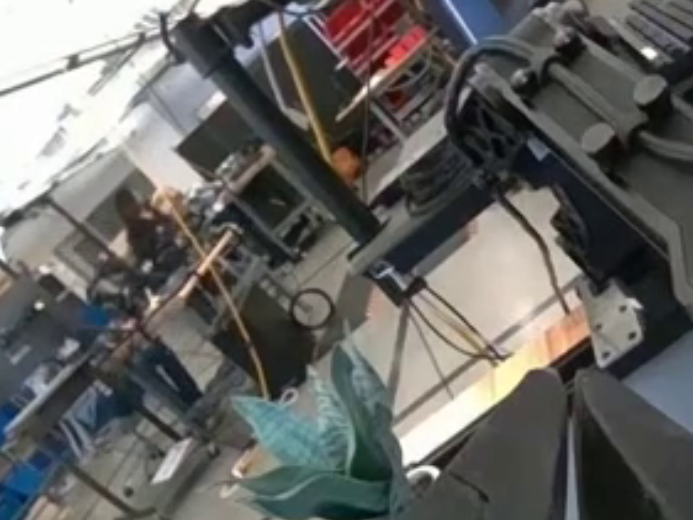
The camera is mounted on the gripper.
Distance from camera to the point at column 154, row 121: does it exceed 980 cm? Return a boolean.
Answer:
False
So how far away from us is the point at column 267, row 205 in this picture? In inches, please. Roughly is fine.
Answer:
I'd say 200 in.
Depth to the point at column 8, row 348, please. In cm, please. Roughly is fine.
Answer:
431 cm, roughly.
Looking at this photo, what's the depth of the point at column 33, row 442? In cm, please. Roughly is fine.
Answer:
The depth is 434 cm.
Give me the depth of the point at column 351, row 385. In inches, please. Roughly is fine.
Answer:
Around 24 in.
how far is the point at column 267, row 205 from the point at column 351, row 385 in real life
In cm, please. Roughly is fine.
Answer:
Just about 451 cm.
